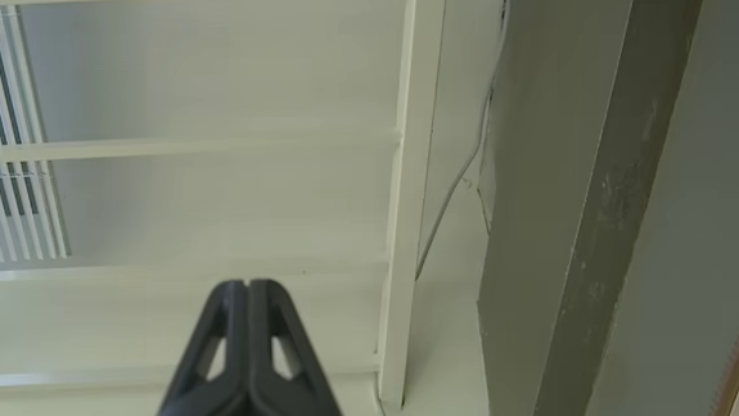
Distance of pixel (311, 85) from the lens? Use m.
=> 1.033 m
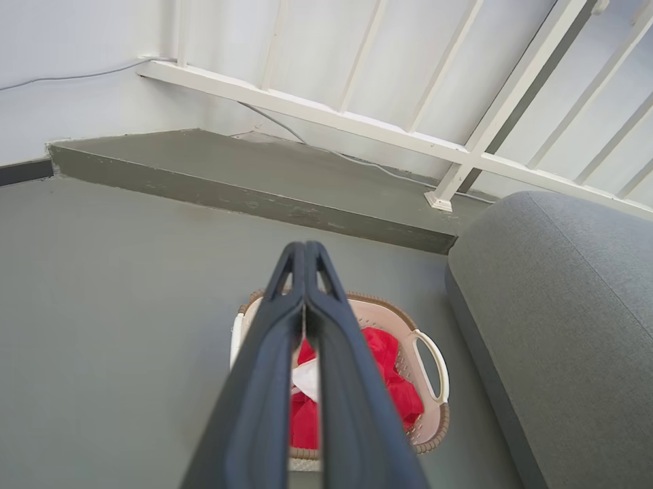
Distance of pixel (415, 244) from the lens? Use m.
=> 0.948 m
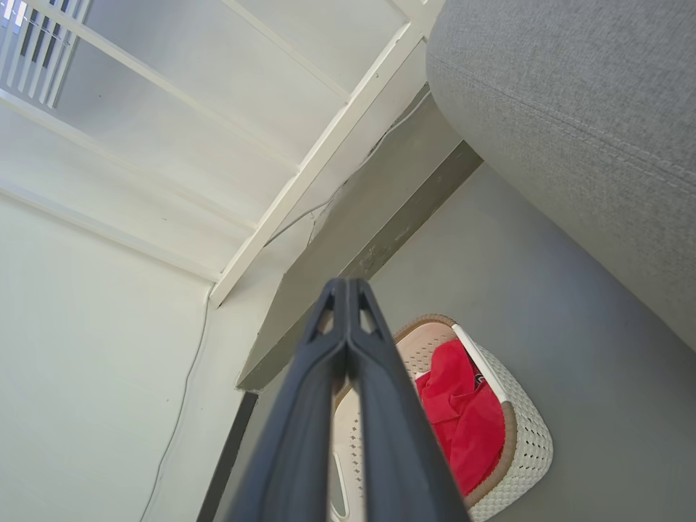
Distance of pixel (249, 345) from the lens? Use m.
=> 1.063 m
